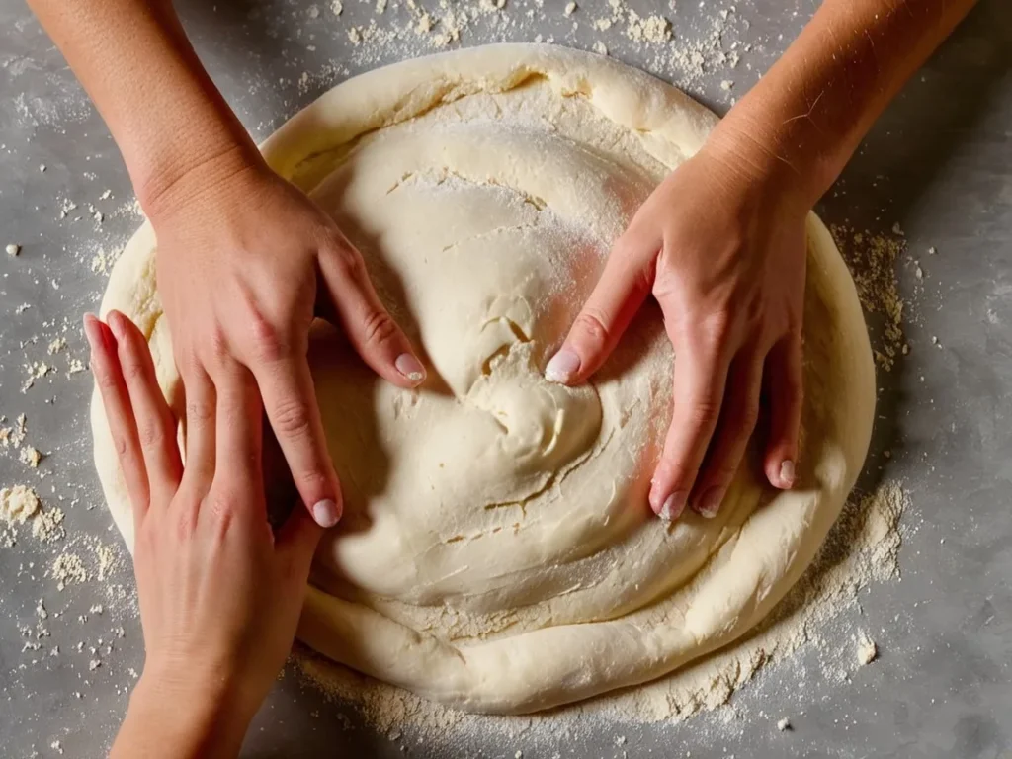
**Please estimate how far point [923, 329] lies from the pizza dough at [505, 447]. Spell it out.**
twenty-three centimetres

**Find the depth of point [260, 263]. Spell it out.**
fifty centimetres

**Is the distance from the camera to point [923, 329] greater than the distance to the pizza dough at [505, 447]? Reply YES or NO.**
YES

